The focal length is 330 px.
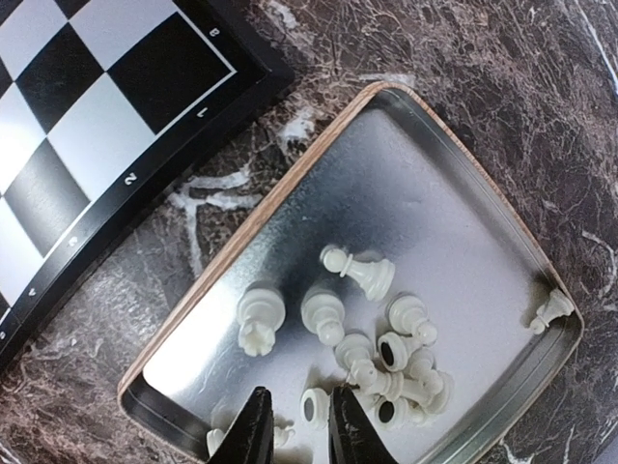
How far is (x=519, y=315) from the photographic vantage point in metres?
0.14

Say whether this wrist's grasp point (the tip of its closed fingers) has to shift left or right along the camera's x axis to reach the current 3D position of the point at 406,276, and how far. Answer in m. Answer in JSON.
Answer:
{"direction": "right", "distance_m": 0.042}

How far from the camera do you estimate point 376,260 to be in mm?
124

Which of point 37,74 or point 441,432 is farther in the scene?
point 441,432

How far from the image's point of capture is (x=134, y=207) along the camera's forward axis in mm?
99

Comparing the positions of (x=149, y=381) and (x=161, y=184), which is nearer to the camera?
(x=161, y=184)

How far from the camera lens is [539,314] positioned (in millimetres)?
134

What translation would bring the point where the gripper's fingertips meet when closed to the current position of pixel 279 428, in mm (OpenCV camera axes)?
(-9, 34, 34)

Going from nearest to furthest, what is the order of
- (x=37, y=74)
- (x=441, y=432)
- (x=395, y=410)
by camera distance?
(x=37, y=74) < (x=395, y=410) < (x=441, y=432)

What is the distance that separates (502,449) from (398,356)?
0.434 feet

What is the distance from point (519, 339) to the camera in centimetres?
13.8

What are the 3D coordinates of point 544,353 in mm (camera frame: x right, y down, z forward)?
(132, 65, 137)

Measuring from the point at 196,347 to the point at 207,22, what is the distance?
4.68 inches

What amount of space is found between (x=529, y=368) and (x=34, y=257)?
0.772 feet

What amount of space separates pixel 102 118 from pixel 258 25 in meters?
0.07

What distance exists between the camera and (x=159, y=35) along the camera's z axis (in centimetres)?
9.0

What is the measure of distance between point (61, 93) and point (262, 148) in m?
0.08

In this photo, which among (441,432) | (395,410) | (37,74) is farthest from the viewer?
(441,432)

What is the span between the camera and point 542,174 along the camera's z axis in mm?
127

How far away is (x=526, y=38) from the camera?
0.12 m

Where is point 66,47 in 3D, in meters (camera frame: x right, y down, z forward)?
(-0.085, -0.067, 0.086)

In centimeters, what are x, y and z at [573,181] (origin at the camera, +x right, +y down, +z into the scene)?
(14.1, -2.6, 12.9)

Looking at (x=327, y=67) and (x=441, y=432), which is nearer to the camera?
(x=327, y=67)

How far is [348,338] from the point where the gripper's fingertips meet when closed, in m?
0.04

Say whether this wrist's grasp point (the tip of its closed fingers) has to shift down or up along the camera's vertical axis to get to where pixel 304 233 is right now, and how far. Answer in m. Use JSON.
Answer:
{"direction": "up", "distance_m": 0.052}

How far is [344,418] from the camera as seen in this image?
0.240 feet

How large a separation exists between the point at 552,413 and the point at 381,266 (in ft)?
0.59
